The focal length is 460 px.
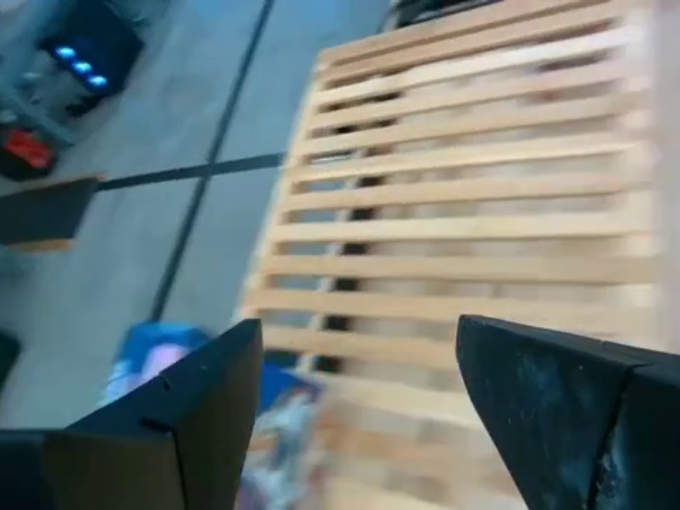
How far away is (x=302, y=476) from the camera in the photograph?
232 mm

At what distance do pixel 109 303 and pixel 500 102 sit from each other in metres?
1.938

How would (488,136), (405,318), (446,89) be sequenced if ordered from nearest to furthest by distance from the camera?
(405,318) → (488,136) → (446,89)

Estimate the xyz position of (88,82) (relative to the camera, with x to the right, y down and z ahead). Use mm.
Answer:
(-1554, -1063, 2744)

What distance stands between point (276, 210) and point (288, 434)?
0.606 ft

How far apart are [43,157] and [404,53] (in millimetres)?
2965

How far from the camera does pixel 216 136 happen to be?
2.104 m

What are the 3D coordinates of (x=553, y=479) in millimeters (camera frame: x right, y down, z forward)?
(33, 35, 73)

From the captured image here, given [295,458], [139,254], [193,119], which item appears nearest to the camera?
[295,458]

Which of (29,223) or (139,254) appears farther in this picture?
(29,223)

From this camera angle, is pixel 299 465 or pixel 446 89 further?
pixel 446 89

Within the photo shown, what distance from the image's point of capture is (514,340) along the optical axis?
0.276ft

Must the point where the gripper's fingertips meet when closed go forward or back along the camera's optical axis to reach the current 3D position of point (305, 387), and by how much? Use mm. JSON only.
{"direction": "forward", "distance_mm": 129}

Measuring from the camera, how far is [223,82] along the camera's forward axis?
7.562ft

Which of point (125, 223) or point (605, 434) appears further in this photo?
point (125, 223)

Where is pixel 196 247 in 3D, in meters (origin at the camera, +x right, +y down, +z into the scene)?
(-0.575, -0.031, 1.802)

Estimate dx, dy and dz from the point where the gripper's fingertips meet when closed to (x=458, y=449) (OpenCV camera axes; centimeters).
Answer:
(5.4, 7.7, 12.1)

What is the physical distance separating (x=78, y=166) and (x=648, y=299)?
2.974 metres

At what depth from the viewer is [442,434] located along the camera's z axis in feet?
0.776

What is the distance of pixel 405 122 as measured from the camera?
13.94 inches

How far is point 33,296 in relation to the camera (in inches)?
86.50

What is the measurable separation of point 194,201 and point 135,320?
55.2 cm

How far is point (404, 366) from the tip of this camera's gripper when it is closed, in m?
0.161

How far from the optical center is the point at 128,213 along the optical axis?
7.038ft

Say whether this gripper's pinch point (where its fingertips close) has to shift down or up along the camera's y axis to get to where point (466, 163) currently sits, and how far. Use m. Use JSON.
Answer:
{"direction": "up", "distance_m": 0.080}

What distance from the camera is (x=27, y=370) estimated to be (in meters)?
1.948

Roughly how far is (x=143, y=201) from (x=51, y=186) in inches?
38.10
